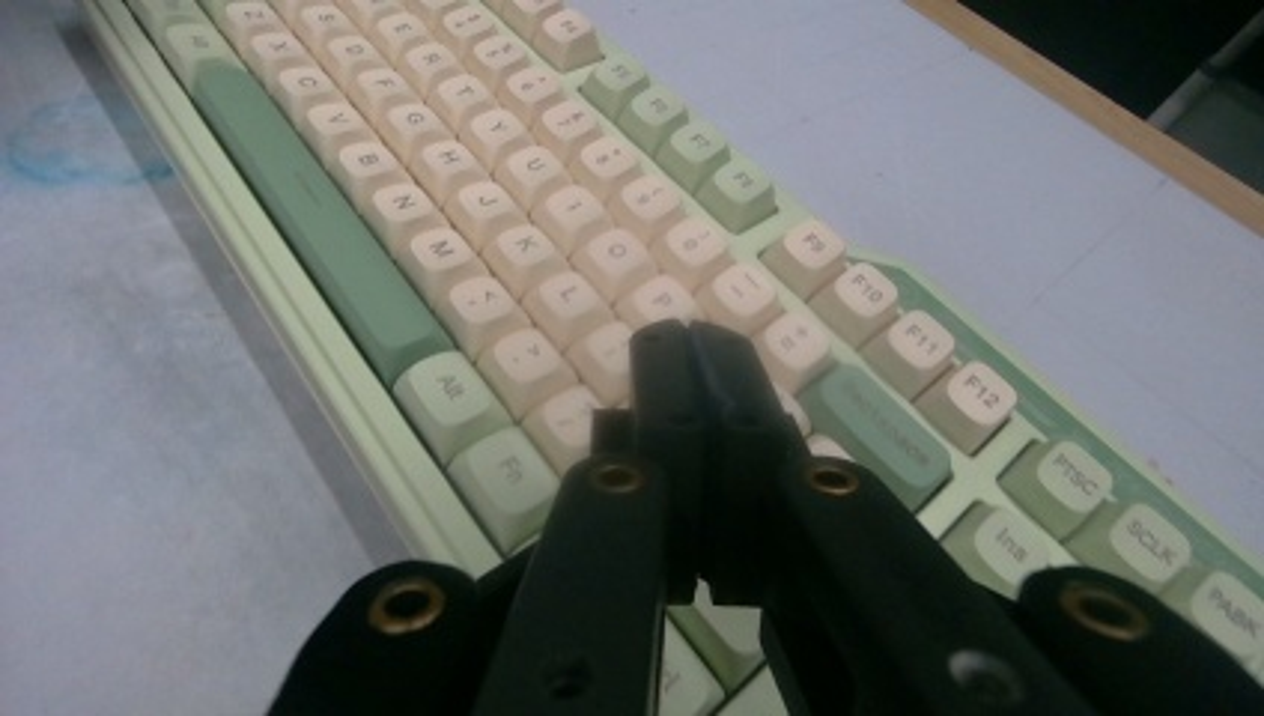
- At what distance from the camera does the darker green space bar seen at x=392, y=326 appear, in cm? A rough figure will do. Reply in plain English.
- In this image, the depth of the darker green space bar seen at x=392, y=326 is roughly 15 cm.
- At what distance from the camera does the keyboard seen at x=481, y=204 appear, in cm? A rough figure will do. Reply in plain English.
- In this image, the depth of the keyboard seen at x=481, y=204 is roughly 17 cm.
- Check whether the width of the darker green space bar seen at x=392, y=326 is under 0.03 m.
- yes
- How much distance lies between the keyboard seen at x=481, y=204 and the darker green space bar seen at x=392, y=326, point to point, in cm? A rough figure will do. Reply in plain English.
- Between the keyboard seen at x=481, y=204 and the darker green space bar seen at x=392, y=326, the distance is 4 cm.
